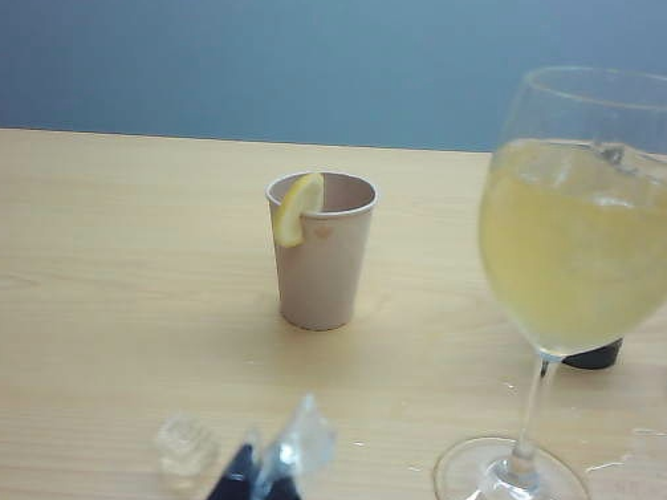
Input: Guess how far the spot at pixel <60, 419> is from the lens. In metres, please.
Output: ~0.332m
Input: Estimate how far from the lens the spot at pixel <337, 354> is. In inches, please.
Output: ~15.6in
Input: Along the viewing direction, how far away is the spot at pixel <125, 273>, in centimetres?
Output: ~47.2cm
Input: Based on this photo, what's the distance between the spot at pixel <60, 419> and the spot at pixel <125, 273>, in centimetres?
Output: ~15.9cm
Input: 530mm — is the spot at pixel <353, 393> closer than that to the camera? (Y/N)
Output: Y
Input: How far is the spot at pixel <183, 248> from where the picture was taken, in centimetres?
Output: ~51.4cm
